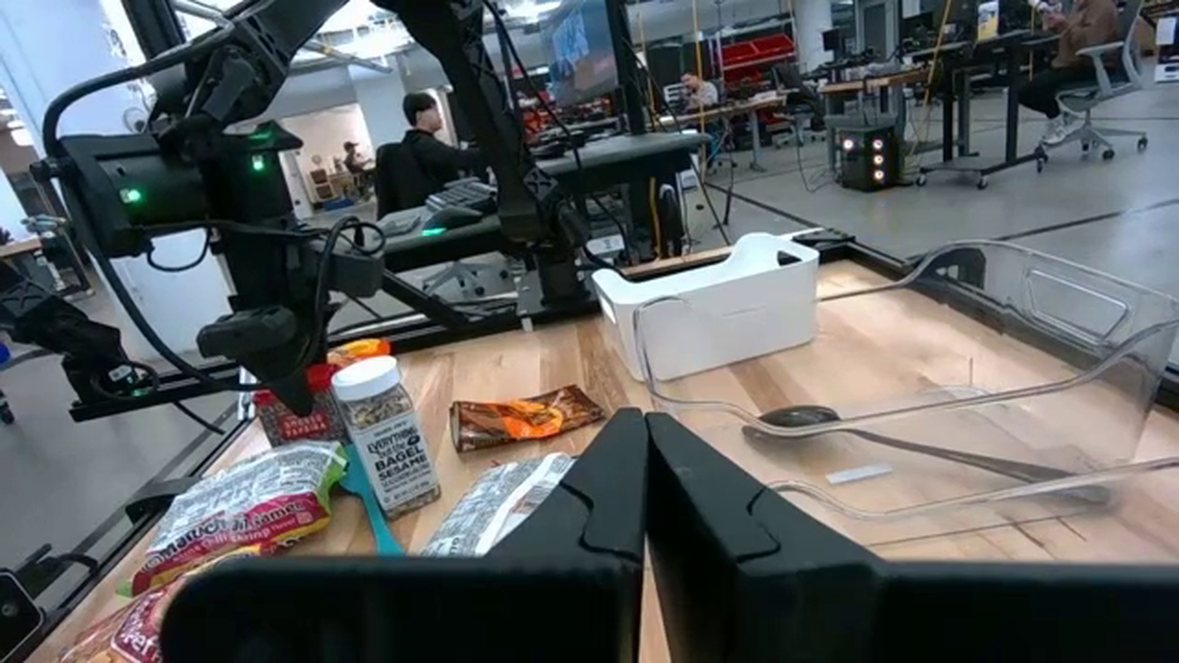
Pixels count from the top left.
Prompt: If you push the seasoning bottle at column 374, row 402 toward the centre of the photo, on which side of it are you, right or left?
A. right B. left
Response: B

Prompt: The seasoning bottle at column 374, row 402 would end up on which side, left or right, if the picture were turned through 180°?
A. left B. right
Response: B

